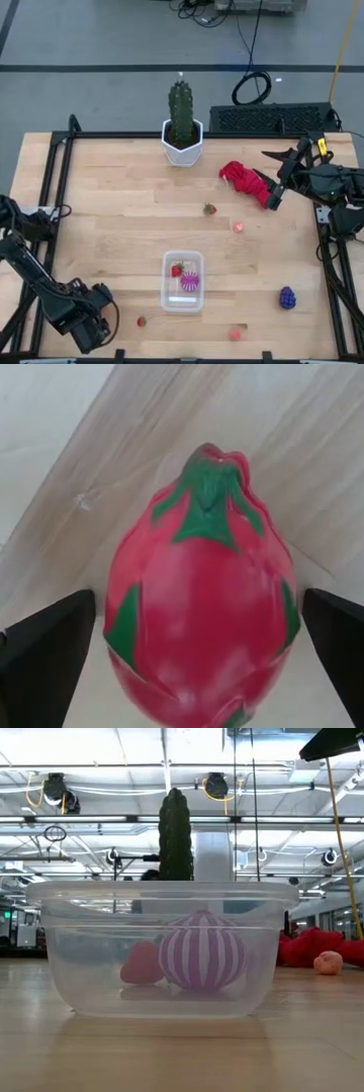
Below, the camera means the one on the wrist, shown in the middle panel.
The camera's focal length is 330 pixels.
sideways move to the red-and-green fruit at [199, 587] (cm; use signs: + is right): -0.5
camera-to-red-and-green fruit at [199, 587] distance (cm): 6.1
